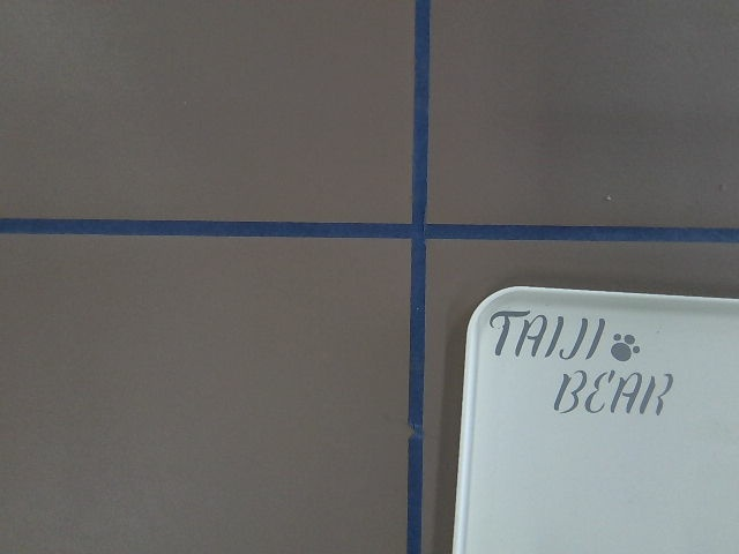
Question: Compute the depth of point [320, 28] in camera coordinates.
Answer: about 13.9 inches

Question: Let me know the depth of point [82, 80].
Answer: about 13.8 inches

Question: please estimate depth for point [222, 509]
Answer: about 14.4 inches

